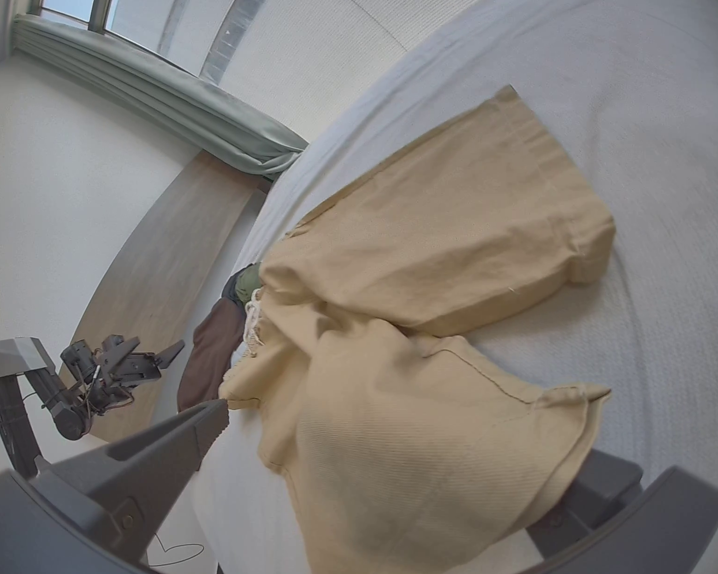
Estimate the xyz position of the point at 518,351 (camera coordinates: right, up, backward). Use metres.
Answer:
(0.085, -0.034, -0.114)

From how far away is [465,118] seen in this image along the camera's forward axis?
8.75 inches

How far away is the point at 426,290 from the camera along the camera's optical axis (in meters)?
0.147

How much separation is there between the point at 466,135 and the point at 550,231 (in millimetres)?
168

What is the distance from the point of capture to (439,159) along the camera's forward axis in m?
0.220

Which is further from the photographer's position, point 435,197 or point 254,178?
point 254,178

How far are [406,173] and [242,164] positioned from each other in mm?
1228

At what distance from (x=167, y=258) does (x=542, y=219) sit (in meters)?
1.170

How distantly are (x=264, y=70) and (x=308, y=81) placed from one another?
0.748 feet

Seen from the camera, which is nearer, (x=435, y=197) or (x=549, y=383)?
(x=549, y=383)

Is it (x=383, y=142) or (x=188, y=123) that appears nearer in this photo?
(x=383, y=142)

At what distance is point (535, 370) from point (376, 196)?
0.703 ft

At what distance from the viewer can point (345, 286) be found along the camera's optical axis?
0.641 ft

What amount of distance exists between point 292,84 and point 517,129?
4.053 feet

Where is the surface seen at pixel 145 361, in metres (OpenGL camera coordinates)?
(-0.350, -0.125, -0.301)

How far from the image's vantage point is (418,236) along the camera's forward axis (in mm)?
188

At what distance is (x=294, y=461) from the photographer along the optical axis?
0.190 m

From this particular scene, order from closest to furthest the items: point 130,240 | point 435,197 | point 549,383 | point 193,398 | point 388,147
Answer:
point 549,383, point 435,197, point 388,147, point 193,398, point 130,240

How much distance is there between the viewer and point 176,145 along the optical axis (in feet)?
3.317

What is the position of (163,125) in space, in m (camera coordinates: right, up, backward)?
(-1.063, 0.892, -0.919)

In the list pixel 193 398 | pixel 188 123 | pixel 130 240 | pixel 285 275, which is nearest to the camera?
pixel 285 275

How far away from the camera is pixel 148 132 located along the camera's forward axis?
906 millimetres

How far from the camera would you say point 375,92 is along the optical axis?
0.668m
